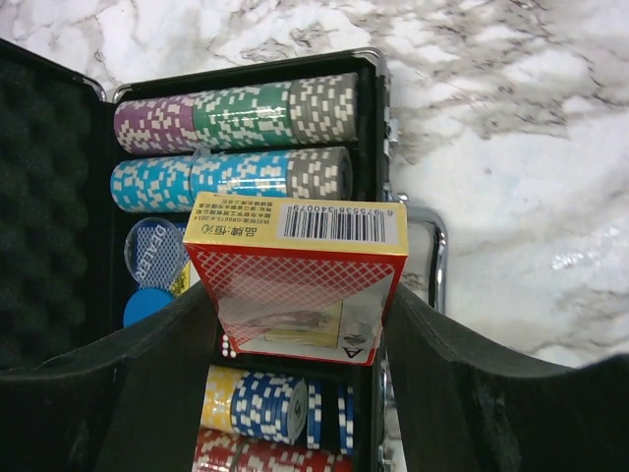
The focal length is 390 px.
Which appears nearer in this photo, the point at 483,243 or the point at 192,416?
the point at 192,416

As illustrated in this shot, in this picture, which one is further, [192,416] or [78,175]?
[78,175]

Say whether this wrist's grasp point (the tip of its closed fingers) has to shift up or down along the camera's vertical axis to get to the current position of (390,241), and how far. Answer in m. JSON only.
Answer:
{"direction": "up", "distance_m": 0.019}

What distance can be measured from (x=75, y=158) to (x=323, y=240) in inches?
9.80

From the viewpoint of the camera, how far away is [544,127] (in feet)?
0.745

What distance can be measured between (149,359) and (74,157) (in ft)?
0.817

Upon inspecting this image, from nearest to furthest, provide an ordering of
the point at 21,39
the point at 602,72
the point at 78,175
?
the point at 602,72 < the point at 78,175 < the point at 21,39

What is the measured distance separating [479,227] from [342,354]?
0.412ft

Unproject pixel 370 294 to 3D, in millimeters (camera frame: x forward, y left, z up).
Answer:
(127, -17, -19)

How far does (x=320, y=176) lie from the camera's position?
22.1 centimetres

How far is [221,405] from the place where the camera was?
0.240 metres

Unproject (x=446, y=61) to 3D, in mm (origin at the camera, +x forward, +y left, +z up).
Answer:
(246, -83, 113)

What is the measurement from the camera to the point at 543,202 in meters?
0.227

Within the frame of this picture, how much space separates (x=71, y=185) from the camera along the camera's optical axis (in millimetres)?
274

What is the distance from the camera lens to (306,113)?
0.744 feet

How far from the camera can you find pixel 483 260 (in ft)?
0.776

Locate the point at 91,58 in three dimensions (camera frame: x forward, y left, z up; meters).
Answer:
(0.347, 0.205, 0.163)

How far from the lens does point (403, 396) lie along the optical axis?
116mm

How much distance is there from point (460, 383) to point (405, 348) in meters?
0.041

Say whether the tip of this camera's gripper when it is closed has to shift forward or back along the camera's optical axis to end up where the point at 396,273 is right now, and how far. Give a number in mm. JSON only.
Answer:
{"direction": "back", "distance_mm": 33}

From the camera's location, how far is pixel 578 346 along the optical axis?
0.719 feet

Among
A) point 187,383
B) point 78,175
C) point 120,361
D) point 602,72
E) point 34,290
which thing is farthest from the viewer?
point 78,175

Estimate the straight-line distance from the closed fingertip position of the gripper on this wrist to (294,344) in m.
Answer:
0.032

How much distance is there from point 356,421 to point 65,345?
21.0 centimetres

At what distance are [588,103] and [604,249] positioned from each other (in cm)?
8.4

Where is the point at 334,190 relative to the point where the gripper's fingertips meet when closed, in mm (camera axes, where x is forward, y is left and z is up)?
(71, -16, 47)

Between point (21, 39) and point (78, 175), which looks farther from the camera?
point (21, 39)
